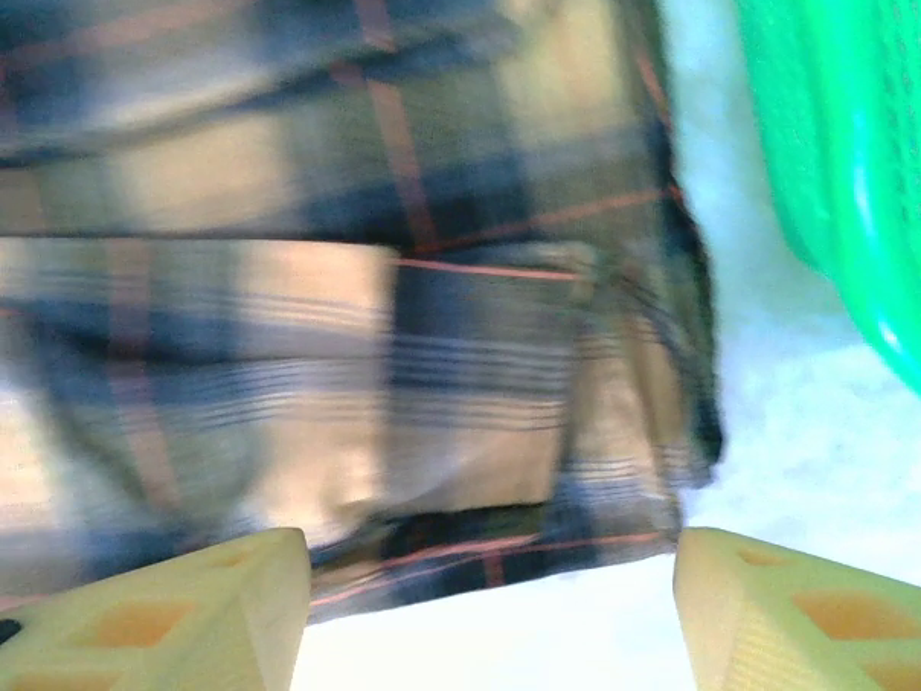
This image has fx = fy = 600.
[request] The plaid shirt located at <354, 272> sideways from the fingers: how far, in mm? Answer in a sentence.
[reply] The side offset from the fingertips to the plaid shirt located at <354, 272> works out to 40 millimeters to the left.
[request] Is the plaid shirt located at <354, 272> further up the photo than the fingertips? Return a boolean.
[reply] True.
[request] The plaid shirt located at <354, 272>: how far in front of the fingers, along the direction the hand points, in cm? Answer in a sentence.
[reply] Moving straight along its axis, the tool tip reaches the level of the plaid shirt located at <354, 272> after 9.9 centimeters.
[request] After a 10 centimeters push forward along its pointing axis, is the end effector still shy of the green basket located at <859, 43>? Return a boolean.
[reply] False
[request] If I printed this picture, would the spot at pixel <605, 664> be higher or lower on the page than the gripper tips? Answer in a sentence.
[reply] In the picture, the spot at pixel <605, 664> appears lower than the gripper tips.
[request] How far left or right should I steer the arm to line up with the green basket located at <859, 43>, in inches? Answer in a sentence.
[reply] The side-to-side move that centers the gripper on the green basket located at <859, 43> is 2.8 inches to the right.
